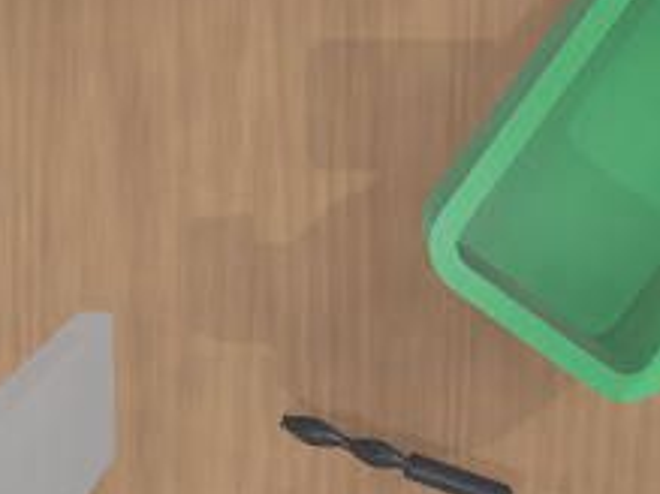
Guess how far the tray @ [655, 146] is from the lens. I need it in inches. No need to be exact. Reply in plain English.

Depth: 12 in.

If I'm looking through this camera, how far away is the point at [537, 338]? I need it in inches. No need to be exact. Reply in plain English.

It's 11 in away.

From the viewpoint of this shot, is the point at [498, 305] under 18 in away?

Yes.

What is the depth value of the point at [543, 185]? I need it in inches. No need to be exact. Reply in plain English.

12 in or so.

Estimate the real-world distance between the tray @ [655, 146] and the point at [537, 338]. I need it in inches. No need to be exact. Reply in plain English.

3 in or so.

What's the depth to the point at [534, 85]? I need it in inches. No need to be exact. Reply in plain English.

Roughly 11 in.

